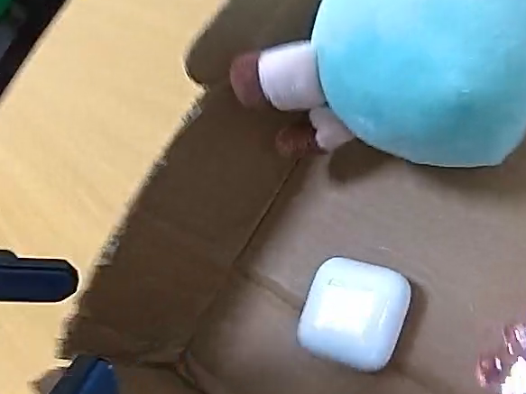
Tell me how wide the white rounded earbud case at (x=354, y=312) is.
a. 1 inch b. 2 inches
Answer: b.
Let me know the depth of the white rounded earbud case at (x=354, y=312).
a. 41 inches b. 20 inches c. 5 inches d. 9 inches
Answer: d.
